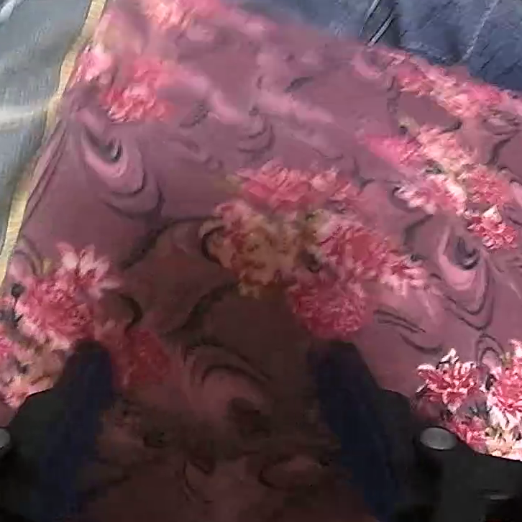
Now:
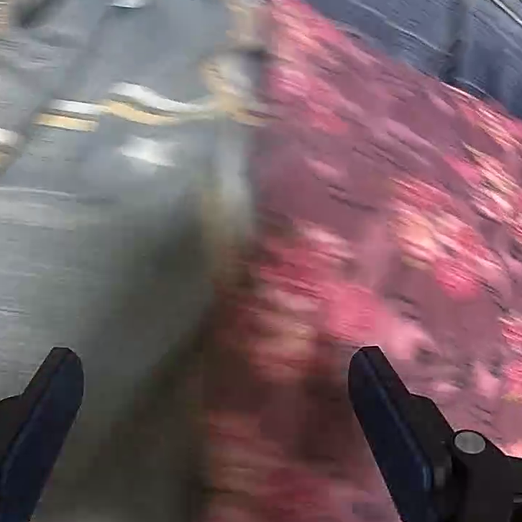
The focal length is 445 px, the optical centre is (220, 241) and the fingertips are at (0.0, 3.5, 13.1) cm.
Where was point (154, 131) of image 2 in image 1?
out of view
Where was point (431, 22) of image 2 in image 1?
out of view
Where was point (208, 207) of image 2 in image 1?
out of view
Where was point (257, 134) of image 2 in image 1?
[53, 133]
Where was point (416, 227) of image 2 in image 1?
[256, 237]
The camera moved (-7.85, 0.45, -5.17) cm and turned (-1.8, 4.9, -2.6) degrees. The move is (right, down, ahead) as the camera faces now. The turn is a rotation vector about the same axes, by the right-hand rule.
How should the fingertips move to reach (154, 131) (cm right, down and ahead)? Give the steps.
In image 1: out of view, so can't triangulate
Estimated depth ~ 16.9 cm
Right of the camera = (x - centre x) * depth / focal length = (154 - 220) * 16.9 / 445 = -2.5 cm
Down from the camera = (y - centre y) * depth / focal length = (131 - 241) * 16.9 / 445 = -4.2 cm
From the fingertips = (right, down, depth) - fingertips = (-2.5, -4.2, 16.9) - (0.0, 3.5, 13.1) = (-2.5, -7.7, 3.8) cm
Is that point where the fingertips would close? no
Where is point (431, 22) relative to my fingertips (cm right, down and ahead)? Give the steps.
In image 1: out of view, so can't triangulate
Estimated depth ~ 24.8 cm
Right of the camera ~ 14.2 cm
Down from the camera ~ -14.7 cm
From the fingertips = (right, down, depth) - fingertips = (14.2, -14.7, 24.8) - (0.0, 3.5, 13.1) = (14.2, -18.2, 11.7) cm
Is that point where the fingertips would close? no
